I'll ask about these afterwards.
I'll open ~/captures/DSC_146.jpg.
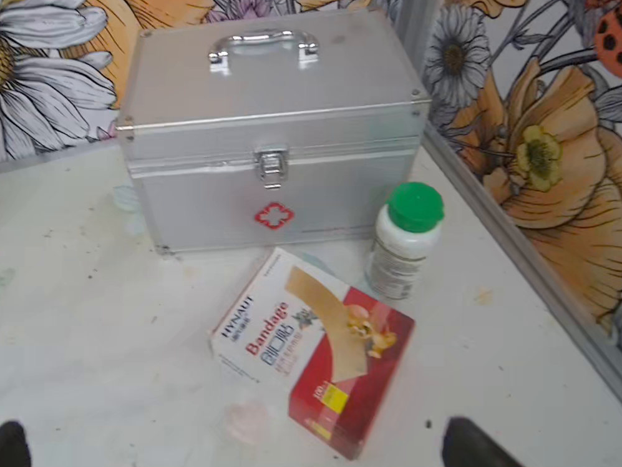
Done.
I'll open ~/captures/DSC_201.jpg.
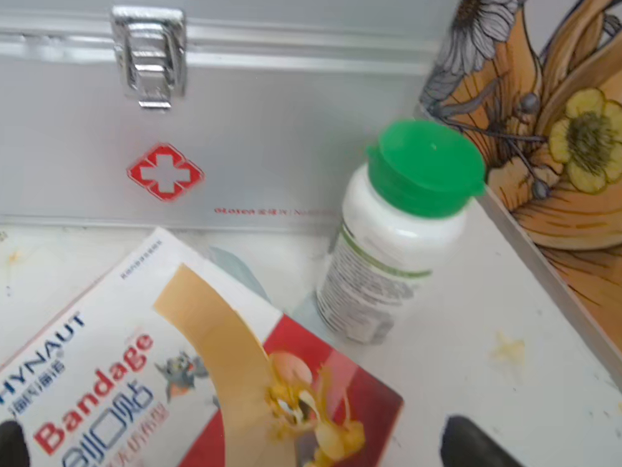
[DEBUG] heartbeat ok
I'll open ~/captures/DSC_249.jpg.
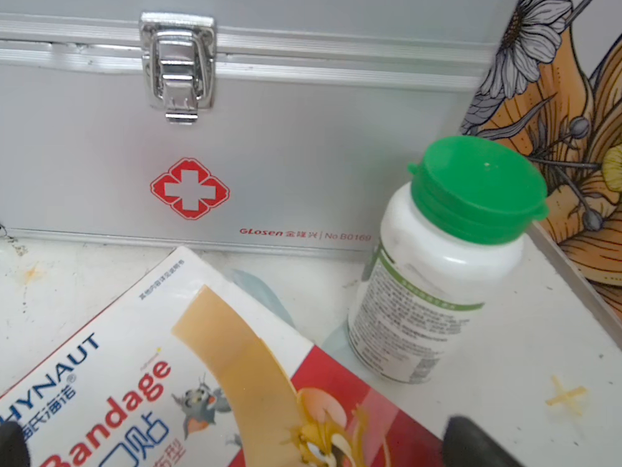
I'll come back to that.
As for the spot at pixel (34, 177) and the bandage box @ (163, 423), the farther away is the spot at pixel (34, 177).
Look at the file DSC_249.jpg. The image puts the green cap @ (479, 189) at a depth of 6 inches.
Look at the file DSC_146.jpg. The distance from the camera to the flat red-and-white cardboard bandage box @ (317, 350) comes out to 13 inches.
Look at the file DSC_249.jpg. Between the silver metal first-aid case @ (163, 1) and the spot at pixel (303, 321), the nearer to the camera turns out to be the silver metal first-aid case @ (163, 1).
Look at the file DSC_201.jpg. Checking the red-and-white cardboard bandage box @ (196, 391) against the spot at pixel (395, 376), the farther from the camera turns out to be the spot at pixel (395, 376).
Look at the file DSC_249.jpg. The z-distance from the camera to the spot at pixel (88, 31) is 6 inches.
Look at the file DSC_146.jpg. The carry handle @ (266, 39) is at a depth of 15 inches.
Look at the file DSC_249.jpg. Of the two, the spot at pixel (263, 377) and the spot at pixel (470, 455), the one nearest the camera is the spot at pixel (470, 455).
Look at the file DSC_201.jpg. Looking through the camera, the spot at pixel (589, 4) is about 12 inches away.
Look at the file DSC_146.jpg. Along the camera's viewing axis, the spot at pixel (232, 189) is 15 inches out.
